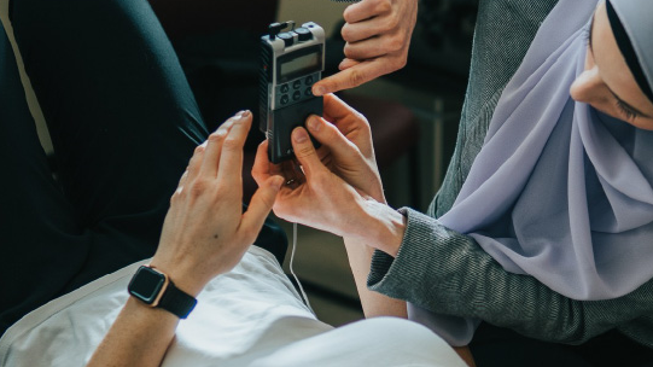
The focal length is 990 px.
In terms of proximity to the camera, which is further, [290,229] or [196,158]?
[290,229]

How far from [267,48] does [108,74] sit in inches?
13.9

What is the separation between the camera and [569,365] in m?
1.23

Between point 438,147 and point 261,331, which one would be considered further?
point 438,147

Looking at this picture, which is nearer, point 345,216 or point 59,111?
point 345,216

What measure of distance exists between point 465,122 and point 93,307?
22.3 inches

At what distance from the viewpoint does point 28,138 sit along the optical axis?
1.29 m

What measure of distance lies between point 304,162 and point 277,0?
1376mm

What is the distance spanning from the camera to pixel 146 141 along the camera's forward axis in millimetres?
1312

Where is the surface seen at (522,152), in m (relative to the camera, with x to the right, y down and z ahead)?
(0.24, -0.04, 1.21)

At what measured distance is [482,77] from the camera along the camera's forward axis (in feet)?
4.41

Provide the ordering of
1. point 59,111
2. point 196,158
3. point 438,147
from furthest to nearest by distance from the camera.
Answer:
point 438,147
point 59,111
point 196,158

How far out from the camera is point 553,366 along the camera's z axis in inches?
48.5

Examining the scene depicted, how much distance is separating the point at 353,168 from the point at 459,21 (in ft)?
4.98

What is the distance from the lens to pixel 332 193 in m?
1.11

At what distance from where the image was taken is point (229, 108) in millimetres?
2046

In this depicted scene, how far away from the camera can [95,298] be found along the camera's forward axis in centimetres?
119

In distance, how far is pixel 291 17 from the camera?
2876 millimetres

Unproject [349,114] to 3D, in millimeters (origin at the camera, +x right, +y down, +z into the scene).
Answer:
(28, -83, 1187)

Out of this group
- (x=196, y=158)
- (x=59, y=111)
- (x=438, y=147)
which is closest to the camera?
(x=196, y=158)

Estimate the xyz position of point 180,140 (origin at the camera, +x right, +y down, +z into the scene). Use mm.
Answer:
(-193, -57, 1331)

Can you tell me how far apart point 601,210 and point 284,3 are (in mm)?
1847

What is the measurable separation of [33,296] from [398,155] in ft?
3.36
